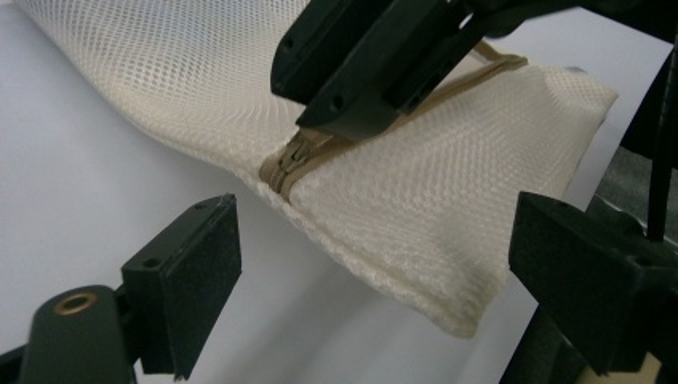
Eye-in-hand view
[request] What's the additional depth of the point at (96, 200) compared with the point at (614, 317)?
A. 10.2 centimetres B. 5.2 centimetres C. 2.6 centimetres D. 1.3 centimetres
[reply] A
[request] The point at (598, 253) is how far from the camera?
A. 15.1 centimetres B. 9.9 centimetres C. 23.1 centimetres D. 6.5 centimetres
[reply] D
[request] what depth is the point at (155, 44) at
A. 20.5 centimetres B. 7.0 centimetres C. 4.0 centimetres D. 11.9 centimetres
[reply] A
